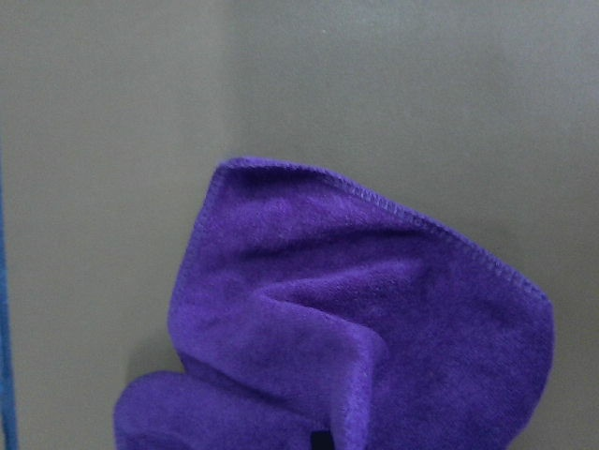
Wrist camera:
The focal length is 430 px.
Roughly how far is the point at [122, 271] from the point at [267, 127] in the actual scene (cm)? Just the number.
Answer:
10.3
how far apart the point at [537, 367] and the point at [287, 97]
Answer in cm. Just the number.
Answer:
16.3
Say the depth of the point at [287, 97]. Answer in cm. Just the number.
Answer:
20.5
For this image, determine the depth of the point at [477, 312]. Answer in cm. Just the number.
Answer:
18.9
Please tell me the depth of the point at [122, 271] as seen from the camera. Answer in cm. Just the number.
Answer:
22.0
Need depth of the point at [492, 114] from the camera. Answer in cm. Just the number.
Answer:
19.3
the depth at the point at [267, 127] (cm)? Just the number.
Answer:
20.7
